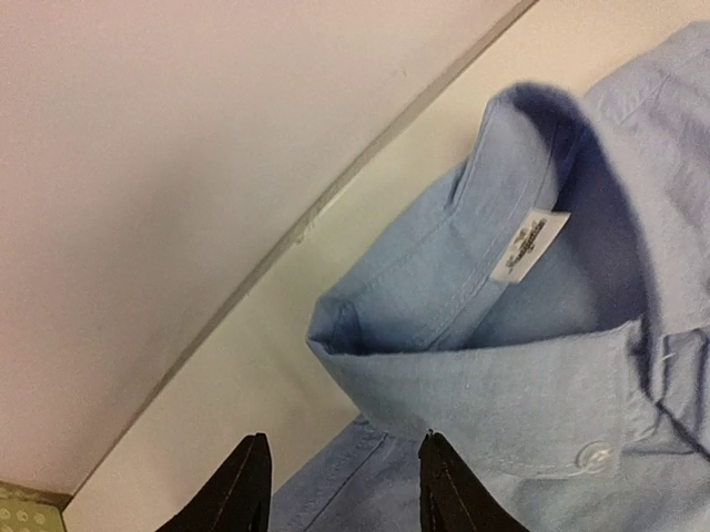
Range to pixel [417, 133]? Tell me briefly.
7.8 in or so.
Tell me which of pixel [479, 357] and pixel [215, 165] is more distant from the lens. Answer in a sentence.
I think pixel [215, 165].
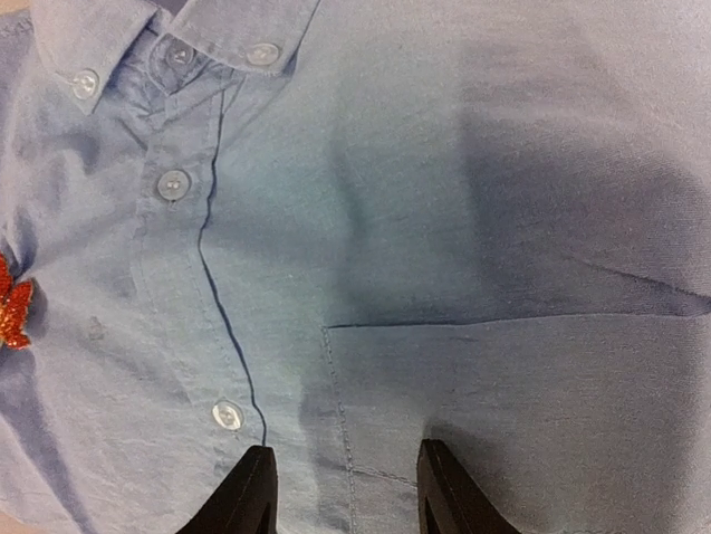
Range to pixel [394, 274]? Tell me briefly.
4.3 in or so.
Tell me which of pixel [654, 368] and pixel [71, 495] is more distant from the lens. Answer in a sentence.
I think pixel [71, 495].
